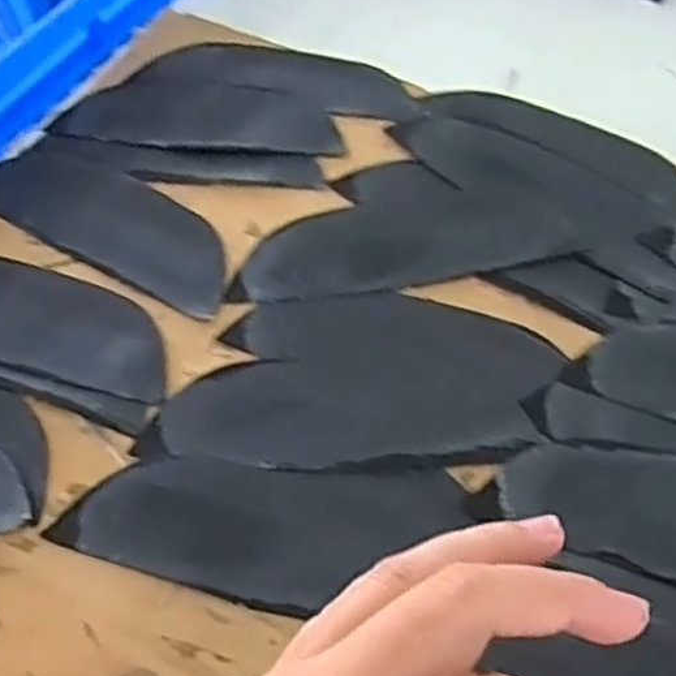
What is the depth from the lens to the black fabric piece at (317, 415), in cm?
33.9
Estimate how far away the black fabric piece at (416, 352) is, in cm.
35.6
